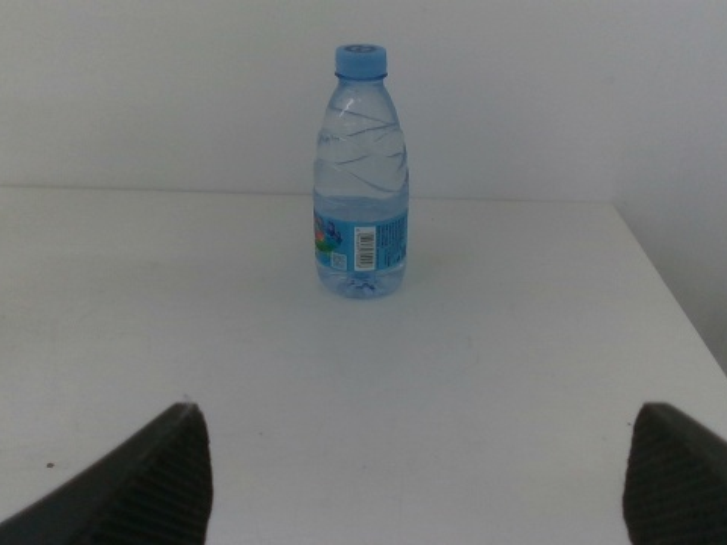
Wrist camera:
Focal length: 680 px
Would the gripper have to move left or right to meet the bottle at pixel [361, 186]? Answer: left
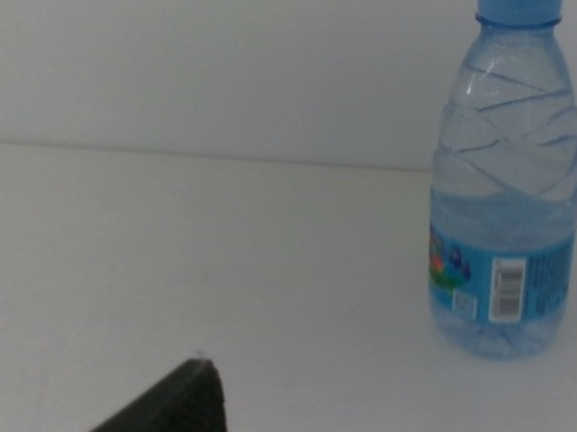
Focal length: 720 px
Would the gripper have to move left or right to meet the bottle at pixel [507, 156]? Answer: right
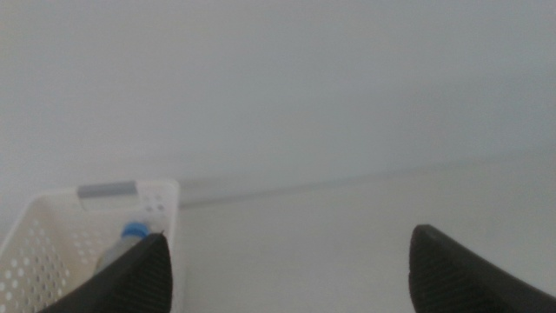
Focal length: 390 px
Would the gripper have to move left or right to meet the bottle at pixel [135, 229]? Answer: left
